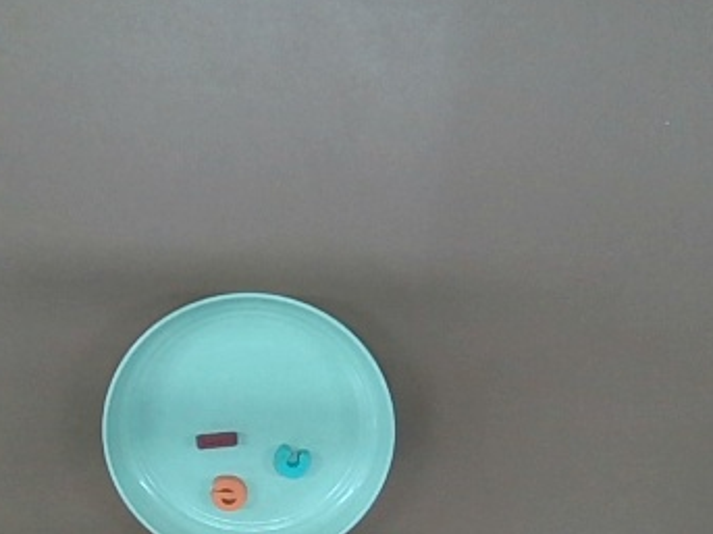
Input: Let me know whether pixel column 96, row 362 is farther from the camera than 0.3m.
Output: yes
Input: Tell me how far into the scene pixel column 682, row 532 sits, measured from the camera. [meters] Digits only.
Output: 0.610
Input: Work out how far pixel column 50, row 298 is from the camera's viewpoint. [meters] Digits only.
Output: 0.530
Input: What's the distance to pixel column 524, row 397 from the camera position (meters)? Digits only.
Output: 0.579
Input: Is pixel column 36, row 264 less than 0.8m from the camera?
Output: yes
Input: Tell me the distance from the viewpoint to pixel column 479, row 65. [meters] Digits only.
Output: 0.537
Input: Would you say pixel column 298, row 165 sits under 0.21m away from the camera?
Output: no
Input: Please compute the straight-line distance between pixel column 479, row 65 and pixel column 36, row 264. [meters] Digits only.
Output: 0.320
